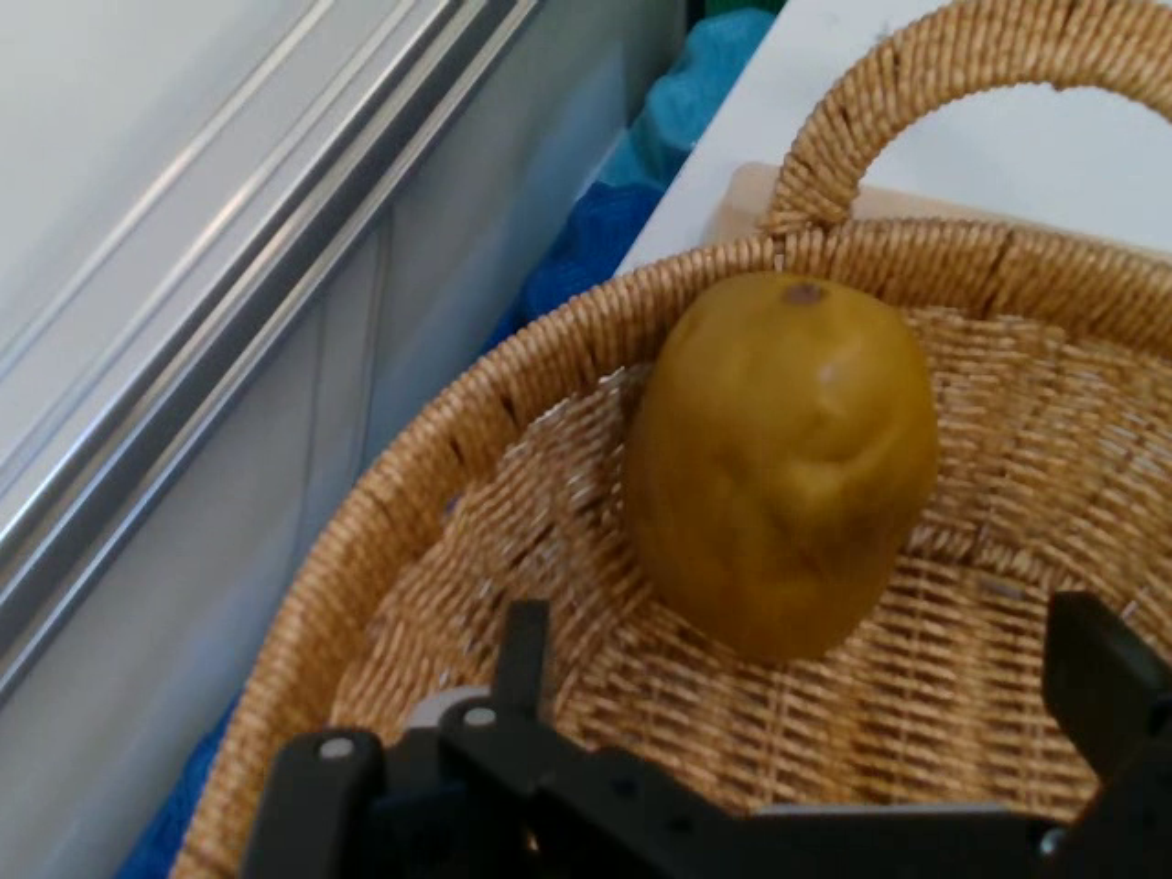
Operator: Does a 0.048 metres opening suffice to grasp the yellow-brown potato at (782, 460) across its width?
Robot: No
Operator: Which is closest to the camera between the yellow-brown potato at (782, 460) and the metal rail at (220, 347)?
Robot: The yellow-brown potato is closer to the camera.
